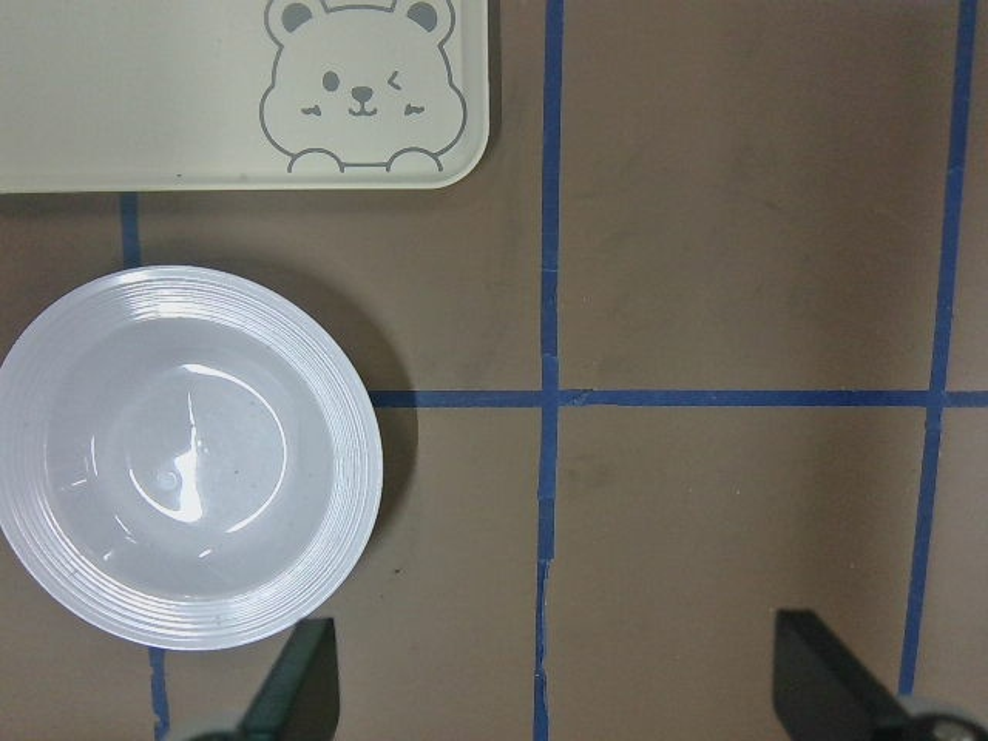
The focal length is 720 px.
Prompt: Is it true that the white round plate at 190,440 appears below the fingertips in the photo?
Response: No.

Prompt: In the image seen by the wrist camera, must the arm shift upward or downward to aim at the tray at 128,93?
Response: Go up.

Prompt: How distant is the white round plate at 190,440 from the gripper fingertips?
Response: It measures 13.0 inches.

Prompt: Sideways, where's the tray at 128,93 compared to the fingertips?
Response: About 8.6 inches to the left, I think.

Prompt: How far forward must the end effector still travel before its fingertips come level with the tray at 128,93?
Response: Approx. 10.3 inches.

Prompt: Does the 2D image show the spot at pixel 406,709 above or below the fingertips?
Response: In the 2D image, the spot at pixel 406,709 is below the fingertips.

